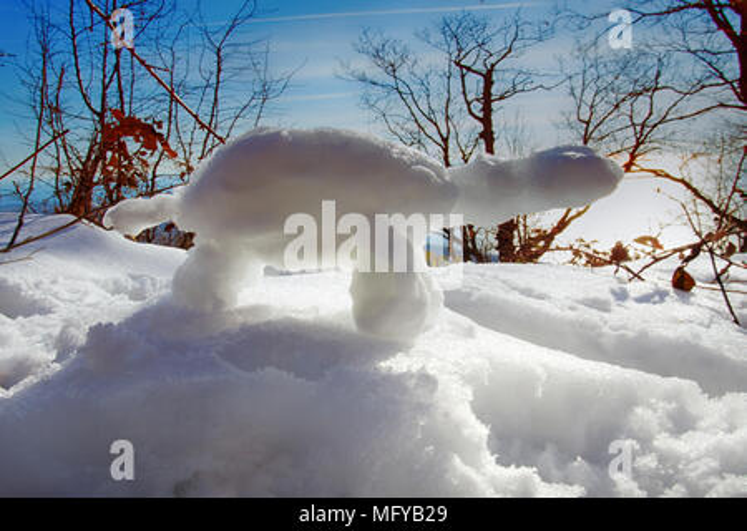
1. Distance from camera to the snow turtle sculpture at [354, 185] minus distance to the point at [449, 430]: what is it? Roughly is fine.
10 centimetres
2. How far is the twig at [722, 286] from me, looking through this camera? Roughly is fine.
81 centimetres
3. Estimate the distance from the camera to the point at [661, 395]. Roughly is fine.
51 centimetres
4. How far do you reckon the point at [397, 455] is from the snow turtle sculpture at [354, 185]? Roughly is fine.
25 centimetres
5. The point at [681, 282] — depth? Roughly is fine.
99 centimetres
